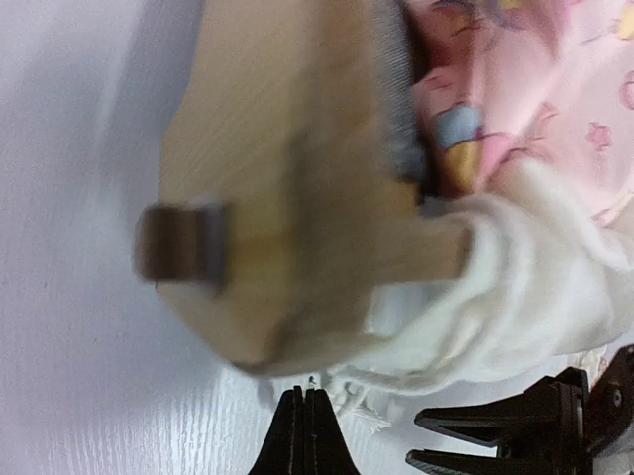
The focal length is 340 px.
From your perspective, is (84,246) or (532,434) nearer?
(84,246)

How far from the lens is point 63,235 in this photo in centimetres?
10.2

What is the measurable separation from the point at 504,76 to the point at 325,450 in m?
0.092

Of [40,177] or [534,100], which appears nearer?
[534,100]

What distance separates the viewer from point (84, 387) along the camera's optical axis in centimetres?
9.9

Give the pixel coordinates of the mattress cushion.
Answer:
[555, 89]

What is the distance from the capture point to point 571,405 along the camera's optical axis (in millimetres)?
129

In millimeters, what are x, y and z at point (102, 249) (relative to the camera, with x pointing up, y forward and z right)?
(-7, 109, -76)

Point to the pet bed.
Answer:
[268, 198]

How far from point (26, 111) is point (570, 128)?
0.188 metres

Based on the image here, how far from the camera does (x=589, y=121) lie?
0.074 metres

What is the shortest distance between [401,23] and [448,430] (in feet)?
0.669

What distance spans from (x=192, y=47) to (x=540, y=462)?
0.862 feet

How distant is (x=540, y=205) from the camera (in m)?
0.065

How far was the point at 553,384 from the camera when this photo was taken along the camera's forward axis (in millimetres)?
143

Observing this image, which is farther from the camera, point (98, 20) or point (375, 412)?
point (375, 412)

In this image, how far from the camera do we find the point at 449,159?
0.074 m

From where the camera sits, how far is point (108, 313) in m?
0.108

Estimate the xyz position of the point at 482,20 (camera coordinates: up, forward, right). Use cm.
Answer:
(5.4, 6.7, 4.5)
